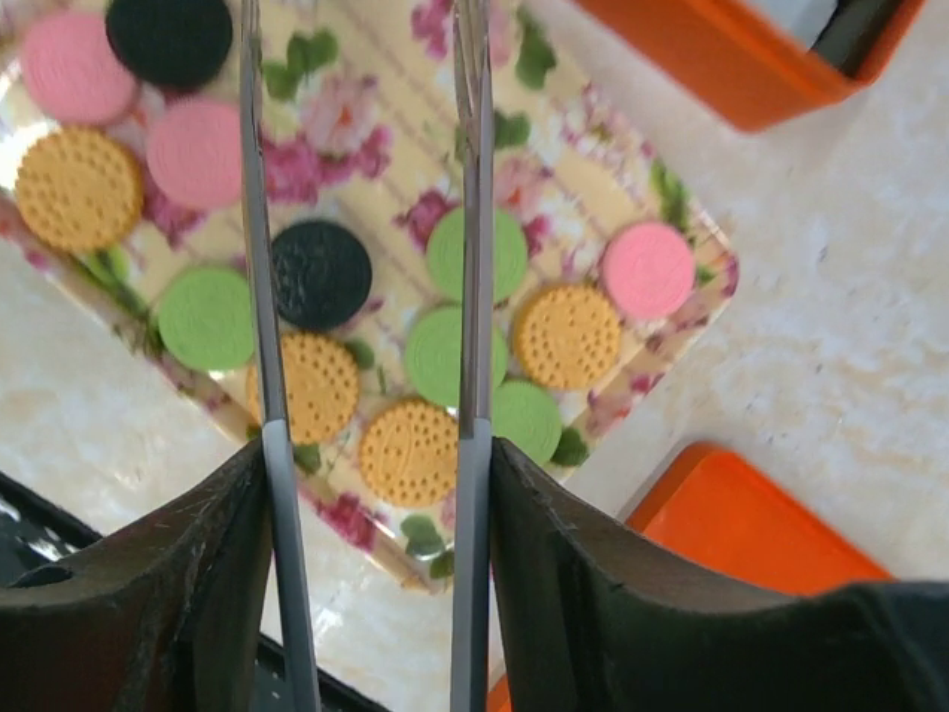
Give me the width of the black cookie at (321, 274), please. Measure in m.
My estimate is 0.040 m.
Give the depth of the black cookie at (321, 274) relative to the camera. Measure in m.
0.269 m or so.
